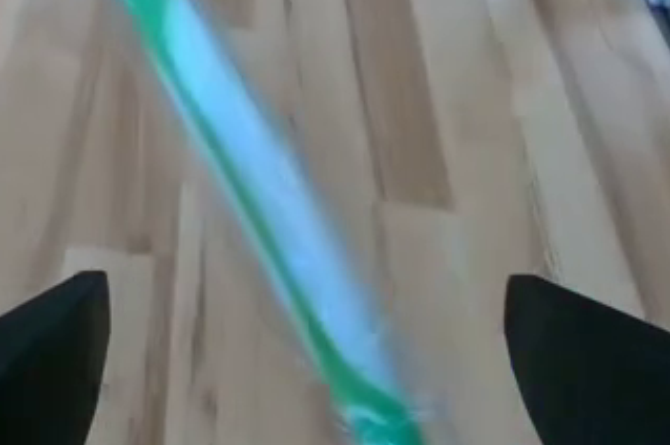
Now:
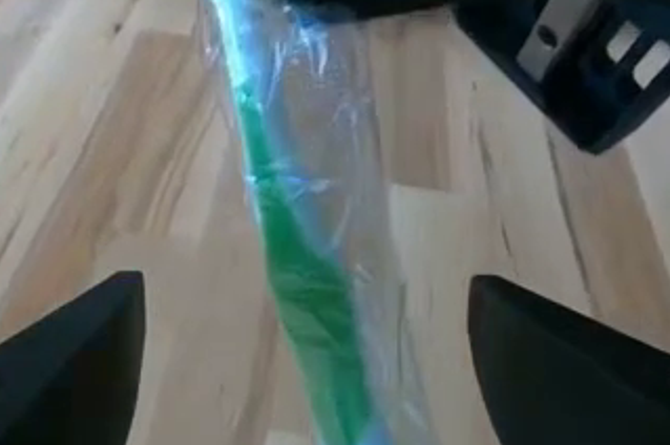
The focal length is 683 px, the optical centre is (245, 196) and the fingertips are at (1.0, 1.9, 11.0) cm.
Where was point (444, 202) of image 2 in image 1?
[246, 38]
